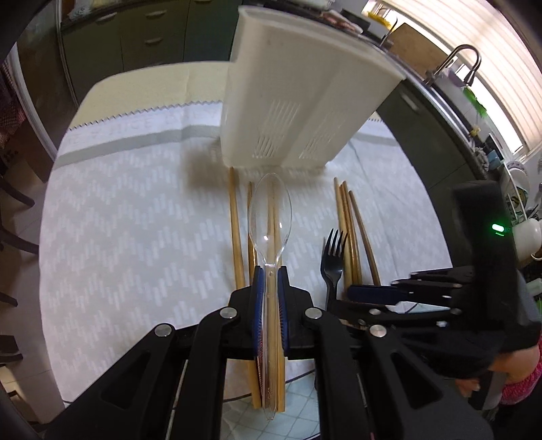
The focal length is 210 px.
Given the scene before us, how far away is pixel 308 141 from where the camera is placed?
200mm

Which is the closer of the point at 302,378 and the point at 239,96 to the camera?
the point at 239,96

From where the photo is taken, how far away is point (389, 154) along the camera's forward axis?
1.096ft

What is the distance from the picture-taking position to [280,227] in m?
0.137

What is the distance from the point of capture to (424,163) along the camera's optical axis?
645 millimetres

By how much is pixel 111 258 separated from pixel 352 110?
261mm

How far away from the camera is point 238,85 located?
0.128 m

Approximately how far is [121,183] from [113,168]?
0.028 metres

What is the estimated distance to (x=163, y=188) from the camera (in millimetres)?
191

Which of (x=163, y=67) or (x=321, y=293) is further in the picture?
(x=163, y=67)

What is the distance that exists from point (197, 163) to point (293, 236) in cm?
12.9

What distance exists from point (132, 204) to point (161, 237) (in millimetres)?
49

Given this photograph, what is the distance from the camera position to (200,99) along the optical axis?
0.254 meters

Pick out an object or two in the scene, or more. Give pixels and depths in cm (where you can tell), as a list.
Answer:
- white slotted utensil holder (298,112): 15.8 cm
- tap (478,59)
- clear plastic spoon (269,216)

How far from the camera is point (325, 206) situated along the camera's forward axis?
237 mm

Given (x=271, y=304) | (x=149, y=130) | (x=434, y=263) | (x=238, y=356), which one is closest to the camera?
(x=238, y=356)

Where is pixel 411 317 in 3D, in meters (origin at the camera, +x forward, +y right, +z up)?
(0.103, 0.094, -0.063)

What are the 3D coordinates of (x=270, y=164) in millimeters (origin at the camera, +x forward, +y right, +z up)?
(230, 1, 65)
